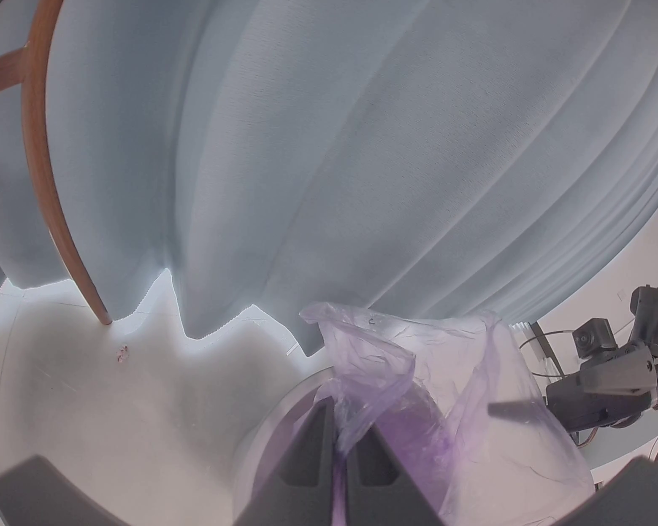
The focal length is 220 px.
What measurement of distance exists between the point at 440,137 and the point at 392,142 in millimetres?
47

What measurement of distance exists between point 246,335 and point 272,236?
225mm

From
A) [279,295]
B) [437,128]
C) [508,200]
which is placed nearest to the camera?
[437,128]

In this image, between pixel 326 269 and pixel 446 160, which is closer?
pixel 446 160

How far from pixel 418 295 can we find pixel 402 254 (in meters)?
0.185

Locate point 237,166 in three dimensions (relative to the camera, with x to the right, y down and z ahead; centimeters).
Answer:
(-6.9, -7.5, 15.5)

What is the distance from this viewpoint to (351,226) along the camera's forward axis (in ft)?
0.851

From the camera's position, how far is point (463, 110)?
15.6 cm

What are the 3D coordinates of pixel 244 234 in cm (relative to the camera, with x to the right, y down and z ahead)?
(-9.2, -3.2, 23.0)

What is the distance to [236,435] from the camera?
267 millimetres

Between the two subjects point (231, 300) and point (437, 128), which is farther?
point (231, 300)

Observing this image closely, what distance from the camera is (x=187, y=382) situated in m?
0.290

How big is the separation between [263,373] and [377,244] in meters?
0.308

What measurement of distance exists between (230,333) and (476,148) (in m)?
0.459

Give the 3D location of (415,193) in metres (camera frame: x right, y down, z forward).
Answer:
(0.087, -0.071, 0.209)

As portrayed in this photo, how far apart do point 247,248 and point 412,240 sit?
0.190 meters

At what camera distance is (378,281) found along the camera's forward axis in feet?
0.879

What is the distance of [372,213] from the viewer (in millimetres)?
240

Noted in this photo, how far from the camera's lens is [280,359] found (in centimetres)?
39.6

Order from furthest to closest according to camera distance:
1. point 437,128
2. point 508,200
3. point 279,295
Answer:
point 279,295
point 508,200
point 437,128

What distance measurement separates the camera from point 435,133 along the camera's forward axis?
177 mm

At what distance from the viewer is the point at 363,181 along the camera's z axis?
9.10 inches

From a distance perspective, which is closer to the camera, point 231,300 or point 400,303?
point 231,300
